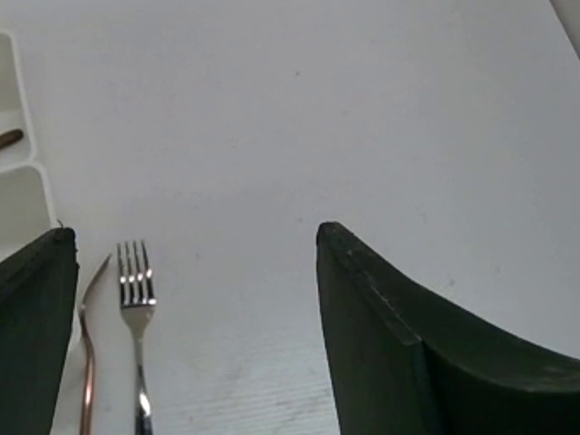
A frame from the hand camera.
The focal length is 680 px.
What's the distance to the surface at x=160, y=175 from the camera position? (in cm)
Answer:
about 55.8 cm
How far off is the surface at x=206, y=170 from whoever took this picture? (in cm)
Answer:
about 56.2 cm
Is the surface at x=436, y=403 nearer the camera than the surface at x=244, y=271, or is it the reverse?
Answer:
the surface at x=436, y=403
Estimate how far from the lens the surface at x=427, y=89 is. (in cm)
Answer:
about 61.7 cm
distance camera the surface at x=526, y=34
(in cm)
Answer:
about 65.6 cm
